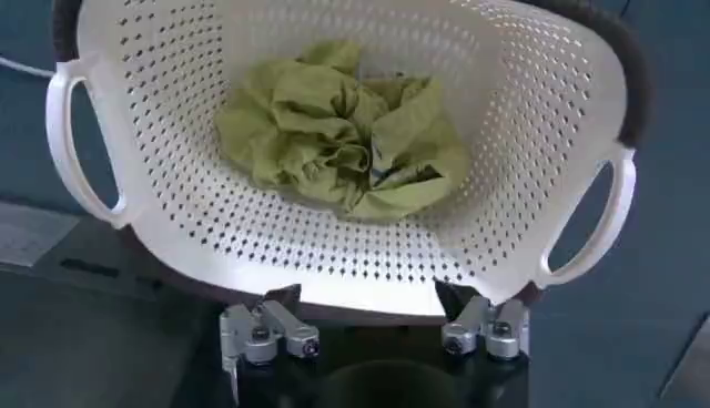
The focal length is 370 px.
Pixel (544, 53) or pixel (508, 217): which one is farther away from the camera?
pixel (508, 217)
Distance from camera to the white laundry basket near (166, 189): does it exceed 500 millimetres? (yes/no)
No
Which of pixel (241, 70) or pixel (41, 226) is the shorter distance from the camera?
pixel (241, 70)
